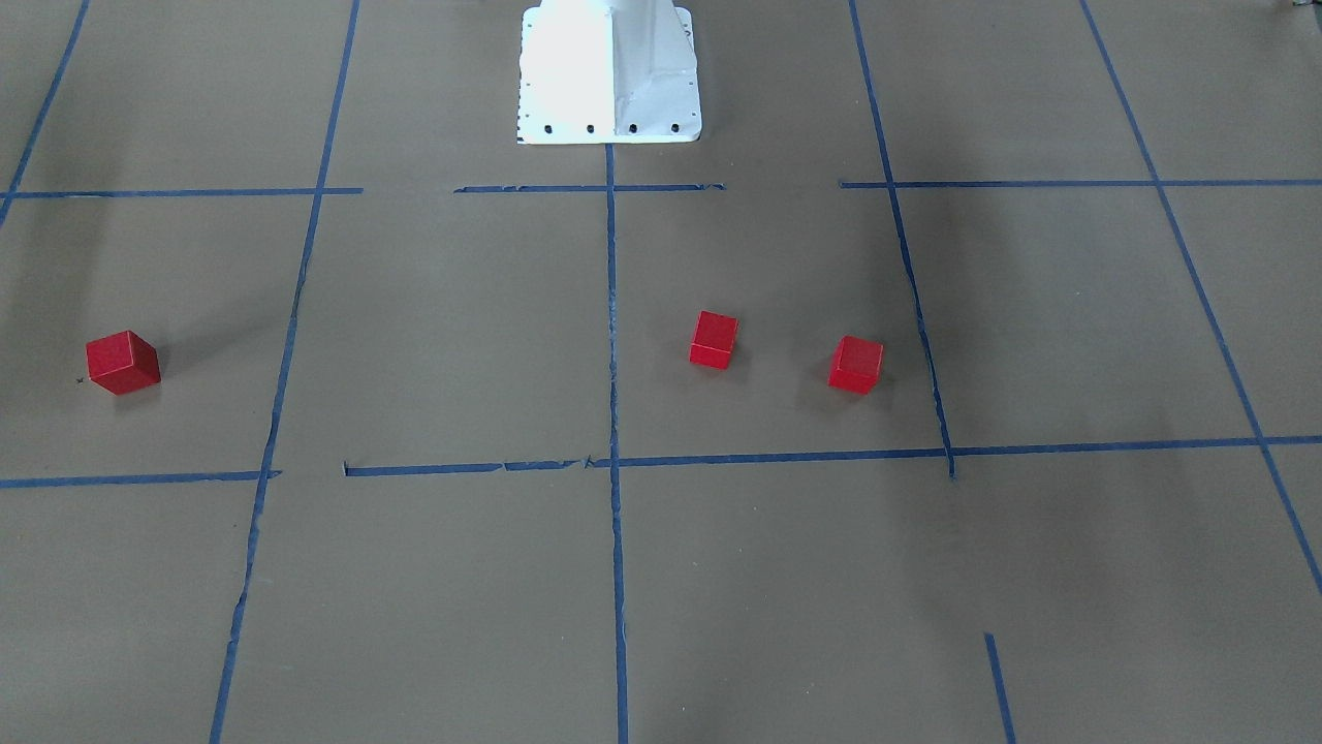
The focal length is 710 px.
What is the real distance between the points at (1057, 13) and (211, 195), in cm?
133.6
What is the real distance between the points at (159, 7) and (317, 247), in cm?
54.0
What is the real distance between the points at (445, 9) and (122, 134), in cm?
49.3
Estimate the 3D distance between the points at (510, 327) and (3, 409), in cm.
58.1
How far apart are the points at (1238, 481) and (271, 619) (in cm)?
112.1
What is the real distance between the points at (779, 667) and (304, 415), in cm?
61.3
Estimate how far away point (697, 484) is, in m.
0.830
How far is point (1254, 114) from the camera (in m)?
1.123
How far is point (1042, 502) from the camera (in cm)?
84.3
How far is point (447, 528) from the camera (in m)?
0.796
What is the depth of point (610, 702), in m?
0.731
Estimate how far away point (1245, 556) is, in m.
0.818
